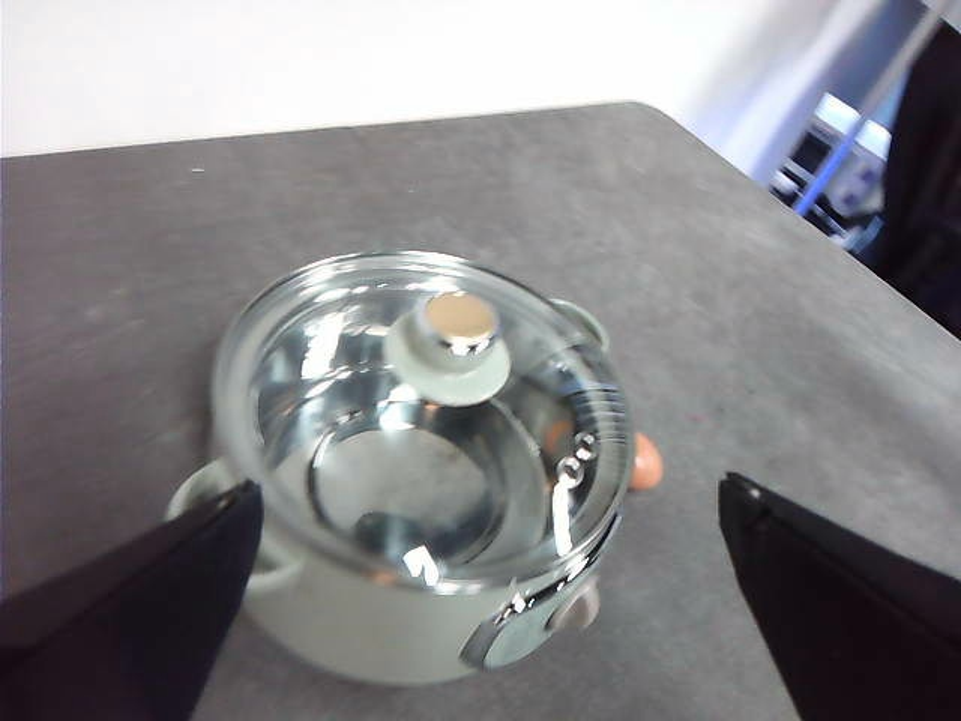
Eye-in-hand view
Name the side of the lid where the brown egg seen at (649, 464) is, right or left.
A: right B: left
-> A
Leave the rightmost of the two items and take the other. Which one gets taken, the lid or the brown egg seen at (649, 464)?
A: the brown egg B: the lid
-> B
